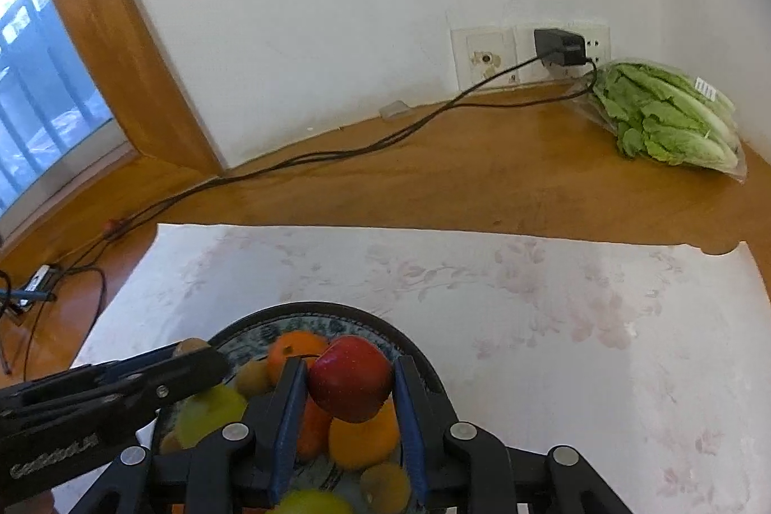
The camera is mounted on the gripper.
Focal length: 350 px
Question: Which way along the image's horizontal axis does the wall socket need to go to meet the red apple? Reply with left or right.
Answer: Left

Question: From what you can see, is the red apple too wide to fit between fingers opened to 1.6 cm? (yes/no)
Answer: Yes

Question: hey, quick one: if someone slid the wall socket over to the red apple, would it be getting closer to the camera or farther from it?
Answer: Closer

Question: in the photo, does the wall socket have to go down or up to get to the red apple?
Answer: Down

